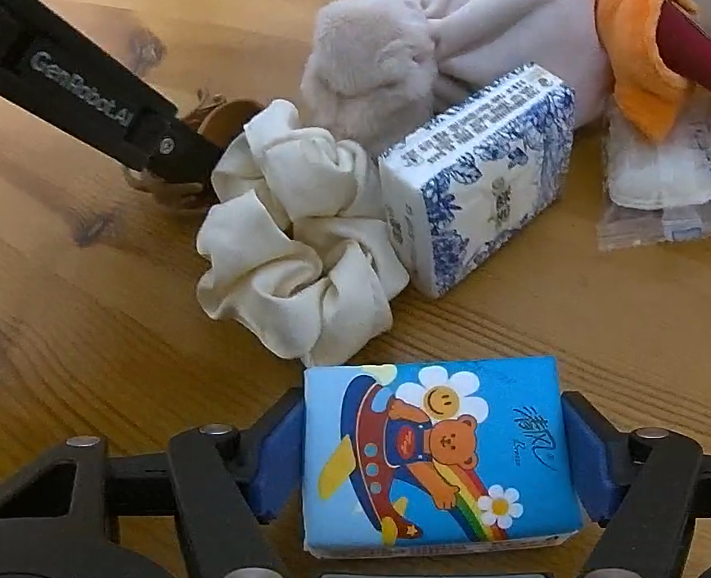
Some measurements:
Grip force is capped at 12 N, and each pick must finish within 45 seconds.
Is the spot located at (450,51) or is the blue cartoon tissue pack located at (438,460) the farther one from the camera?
the spot located at (450,51)

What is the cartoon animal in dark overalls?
An orange-brown bear

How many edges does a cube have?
A cube has twelve edges.

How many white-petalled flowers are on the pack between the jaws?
Two flowers

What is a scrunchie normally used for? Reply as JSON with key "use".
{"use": "tying back hair"}

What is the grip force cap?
The grip force cap is 12 N.

